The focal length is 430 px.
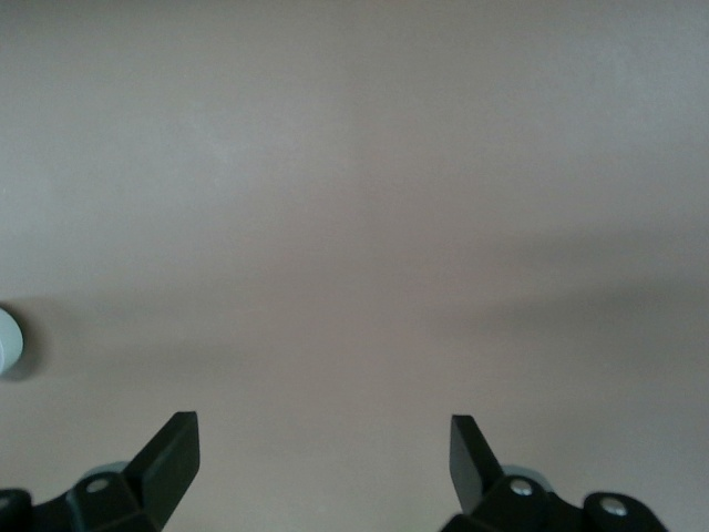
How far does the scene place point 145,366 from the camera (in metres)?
0.596

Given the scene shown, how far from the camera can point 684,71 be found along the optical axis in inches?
18.09

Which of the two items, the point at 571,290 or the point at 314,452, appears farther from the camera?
the point at 314,452

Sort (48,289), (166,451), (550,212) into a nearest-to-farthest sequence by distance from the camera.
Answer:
(166,451) < (550,212) < (48,289)

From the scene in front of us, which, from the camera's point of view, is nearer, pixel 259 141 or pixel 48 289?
pixel 259 141

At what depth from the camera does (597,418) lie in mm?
551

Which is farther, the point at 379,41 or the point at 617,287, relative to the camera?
the point at 617,287

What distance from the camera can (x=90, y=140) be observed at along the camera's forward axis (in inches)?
21.02

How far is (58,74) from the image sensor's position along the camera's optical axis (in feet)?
1.706

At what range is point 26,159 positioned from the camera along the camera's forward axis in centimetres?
54.7

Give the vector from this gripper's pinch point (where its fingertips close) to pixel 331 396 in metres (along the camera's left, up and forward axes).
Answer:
(0.024, -0.114, 0.415)

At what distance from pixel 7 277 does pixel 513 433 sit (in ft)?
2.366

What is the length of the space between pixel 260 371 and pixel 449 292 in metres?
0.273

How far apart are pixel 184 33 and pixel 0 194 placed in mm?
328

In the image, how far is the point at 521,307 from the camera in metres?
0.530

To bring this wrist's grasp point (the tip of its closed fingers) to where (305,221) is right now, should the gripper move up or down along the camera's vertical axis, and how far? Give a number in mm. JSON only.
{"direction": "up", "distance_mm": 117}

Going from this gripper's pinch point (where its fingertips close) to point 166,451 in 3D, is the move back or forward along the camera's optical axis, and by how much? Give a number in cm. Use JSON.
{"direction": "back", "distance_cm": 4.1}

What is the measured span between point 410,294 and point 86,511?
1.513ft

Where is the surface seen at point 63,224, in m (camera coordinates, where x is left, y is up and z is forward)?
(0.388, 0.057, 0.562)

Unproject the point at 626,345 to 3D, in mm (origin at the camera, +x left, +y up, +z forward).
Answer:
(-334, -96, 527)

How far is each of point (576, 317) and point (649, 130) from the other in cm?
22.8

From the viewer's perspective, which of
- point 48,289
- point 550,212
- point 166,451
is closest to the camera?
point 166,451

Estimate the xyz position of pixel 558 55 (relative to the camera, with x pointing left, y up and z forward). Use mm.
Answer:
(-222, 233, 467)

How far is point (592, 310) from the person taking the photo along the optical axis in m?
0.523

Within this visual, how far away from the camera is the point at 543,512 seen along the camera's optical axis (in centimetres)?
9.7

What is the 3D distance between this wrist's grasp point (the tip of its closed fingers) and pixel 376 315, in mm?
386

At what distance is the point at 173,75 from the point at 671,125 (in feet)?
1.886
